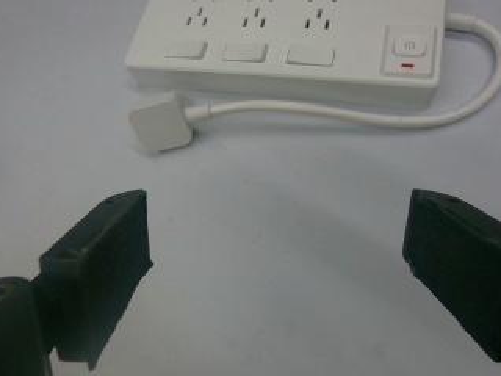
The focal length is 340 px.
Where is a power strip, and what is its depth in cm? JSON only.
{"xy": [348, 50], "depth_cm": 21.1}
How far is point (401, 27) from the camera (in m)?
0.207
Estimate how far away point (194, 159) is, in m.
0.237
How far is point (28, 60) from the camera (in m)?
0.313
